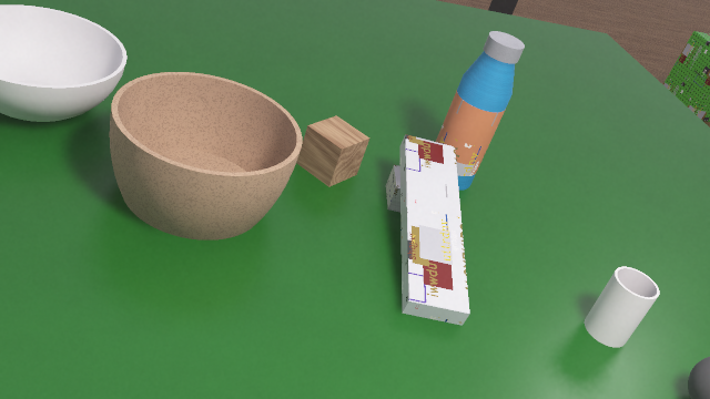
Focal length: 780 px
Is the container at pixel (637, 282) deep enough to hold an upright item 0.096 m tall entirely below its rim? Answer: No.
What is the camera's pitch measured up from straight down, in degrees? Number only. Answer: 57
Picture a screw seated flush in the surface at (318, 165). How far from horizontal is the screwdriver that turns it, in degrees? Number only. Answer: 0
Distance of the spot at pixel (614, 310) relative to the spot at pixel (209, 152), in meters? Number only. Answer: 0.320
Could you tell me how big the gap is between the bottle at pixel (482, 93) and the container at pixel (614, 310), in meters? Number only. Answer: 0.157
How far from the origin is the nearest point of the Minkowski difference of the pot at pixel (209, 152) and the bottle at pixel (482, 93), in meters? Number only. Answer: 0.152
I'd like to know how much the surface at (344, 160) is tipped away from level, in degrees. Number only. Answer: 89
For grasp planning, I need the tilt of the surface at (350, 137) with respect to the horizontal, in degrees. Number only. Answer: 0
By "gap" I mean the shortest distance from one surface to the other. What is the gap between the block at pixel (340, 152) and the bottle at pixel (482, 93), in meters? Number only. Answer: 0.070
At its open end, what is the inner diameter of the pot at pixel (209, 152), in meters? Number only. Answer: 0.121
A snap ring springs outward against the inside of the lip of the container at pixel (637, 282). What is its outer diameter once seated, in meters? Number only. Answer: 0.029
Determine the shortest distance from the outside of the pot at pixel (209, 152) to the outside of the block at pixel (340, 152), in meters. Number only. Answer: 0.041
